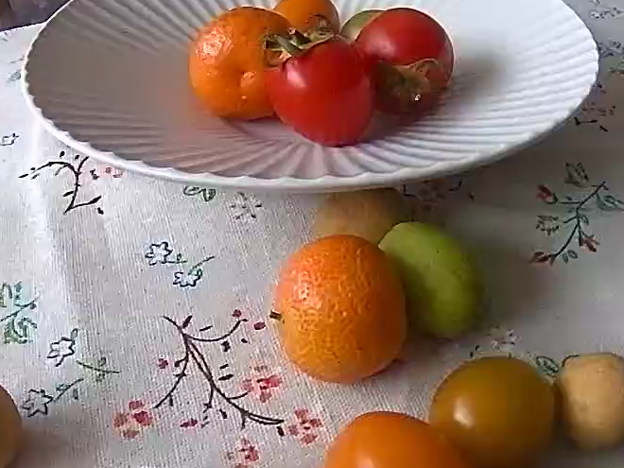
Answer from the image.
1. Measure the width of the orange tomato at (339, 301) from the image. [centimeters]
3.1 cm
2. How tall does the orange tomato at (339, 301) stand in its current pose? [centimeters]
3.1 cm
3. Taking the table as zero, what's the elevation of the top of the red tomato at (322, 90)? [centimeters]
4.8 cm
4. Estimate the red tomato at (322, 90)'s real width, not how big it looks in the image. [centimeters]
3.3 cm
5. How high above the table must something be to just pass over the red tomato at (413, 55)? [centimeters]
4.6 cm
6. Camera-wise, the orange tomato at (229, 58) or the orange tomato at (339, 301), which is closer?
The orange tomato at (339, 301)
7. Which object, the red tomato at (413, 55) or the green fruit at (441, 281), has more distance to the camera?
The red tomato
